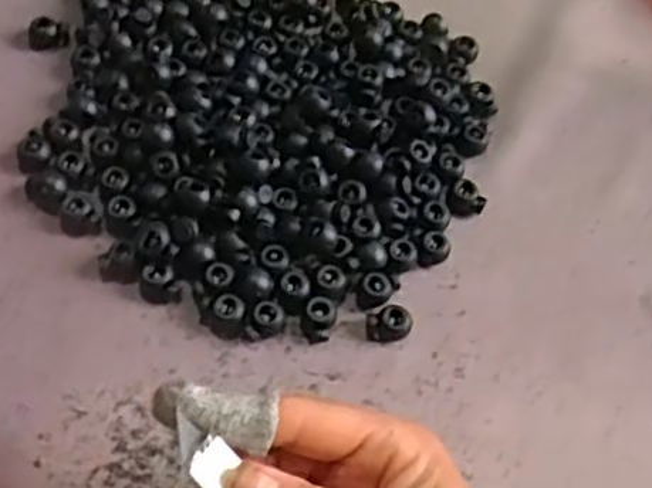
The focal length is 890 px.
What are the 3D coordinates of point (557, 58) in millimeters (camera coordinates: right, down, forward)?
(125, -100, 476)

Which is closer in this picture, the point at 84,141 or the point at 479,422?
the point at 479,422

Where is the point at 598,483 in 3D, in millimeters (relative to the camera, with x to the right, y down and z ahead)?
(112, 99, 365)

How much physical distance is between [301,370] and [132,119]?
148 mm

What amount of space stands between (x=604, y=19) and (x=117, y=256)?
0.976ft

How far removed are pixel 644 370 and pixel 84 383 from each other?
242mm

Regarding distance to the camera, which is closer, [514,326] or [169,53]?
[514,326]

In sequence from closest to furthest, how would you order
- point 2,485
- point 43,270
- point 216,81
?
1. point 2,485
2. point 43,270
3. point 216,81

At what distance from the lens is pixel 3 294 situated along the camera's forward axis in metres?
0.383

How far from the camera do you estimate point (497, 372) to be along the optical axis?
38.5 centimetres

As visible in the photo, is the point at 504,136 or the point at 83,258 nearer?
the point at 83,258

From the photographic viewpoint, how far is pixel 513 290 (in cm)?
40.8

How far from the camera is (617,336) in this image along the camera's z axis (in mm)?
398

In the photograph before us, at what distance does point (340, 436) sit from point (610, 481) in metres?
0.133

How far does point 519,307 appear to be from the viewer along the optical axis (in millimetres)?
403

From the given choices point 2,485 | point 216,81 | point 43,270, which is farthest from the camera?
point 216,81

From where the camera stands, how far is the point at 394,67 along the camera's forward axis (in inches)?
17.95

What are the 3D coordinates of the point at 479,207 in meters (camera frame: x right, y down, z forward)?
(0.073, -0.017, 0.423)

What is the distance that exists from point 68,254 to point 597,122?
10.63 inches

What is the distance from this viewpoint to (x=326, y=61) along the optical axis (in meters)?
0.456

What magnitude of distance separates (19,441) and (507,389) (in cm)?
20.4

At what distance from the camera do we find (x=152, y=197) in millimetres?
405

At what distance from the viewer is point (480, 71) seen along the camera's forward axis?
0.468 m
